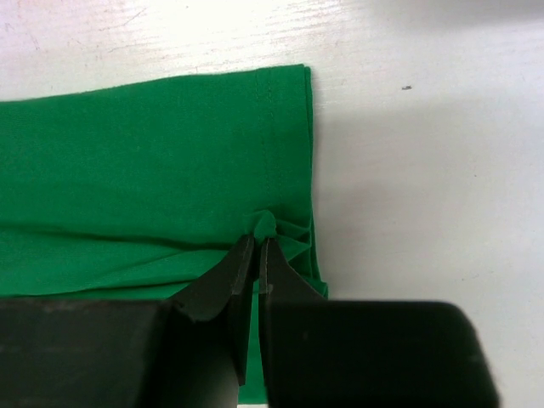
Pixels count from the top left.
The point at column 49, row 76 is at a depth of 0.164 metres.
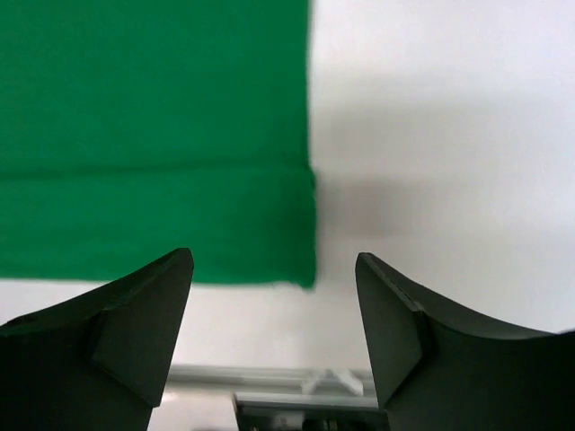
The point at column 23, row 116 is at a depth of 0.239 metres.
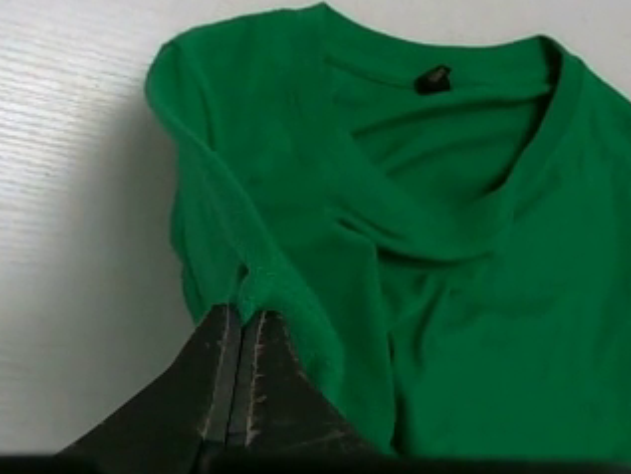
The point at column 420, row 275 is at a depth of 0.387 metres.
